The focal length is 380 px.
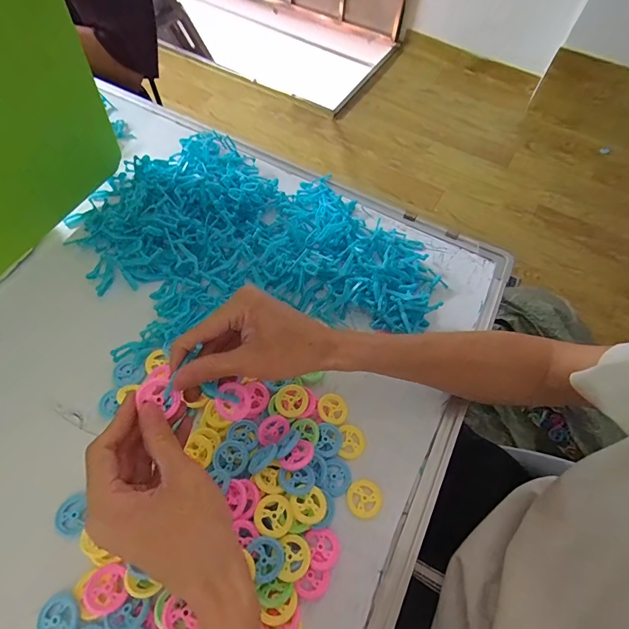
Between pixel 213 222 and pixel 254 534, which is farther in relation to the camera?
pixel 213 222

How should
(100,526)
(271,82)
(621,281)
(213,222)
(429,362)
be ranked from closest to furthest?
(100,526) < (429,362) < (213,222) < (621,281) < (271,82)

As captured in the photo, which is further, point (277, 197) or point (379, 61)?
point (379, 61)

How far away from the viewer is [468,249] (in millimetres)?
496

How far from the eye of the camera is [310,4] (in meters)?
1.775

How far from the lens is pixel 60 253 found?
43.5 centimetres

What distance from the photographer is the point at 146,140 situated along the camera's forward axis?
586 mm

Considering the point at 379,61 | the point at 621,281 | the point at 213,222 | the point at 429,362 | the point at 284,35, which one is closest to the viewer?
the point at 429,362

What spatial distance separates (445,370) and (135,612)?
29.4 centimetres

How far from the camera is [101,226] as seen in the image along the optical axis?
43.9 centimetres

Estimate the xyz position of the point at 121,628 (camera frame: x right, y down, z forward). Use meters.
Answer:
(-0.130, 0.212, 0.260)

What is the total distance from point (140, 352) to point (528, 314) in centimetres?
74.0

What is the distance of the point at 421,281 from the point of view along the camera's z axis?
1.472ft

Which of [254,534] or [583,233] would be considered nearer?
[254,534]

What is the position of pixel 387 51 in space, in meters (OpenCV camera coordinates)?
(0.313, -1.120, 1.639)

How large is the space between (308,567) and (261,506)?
56 mm

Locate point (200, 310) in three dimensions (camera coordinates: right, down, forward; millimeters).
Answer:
(-118, -4, 400)

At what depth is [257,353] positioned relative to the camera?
11.17 inches

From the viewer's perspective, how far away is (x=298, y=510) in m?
0.298

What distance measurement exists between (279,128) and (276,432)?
130.0 cm

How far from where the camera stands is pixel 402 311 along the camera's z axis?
40.5 cm

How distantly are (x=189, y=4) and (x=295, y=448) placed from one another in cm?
264.9

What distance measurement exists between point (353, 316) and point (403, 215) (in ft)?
0.575
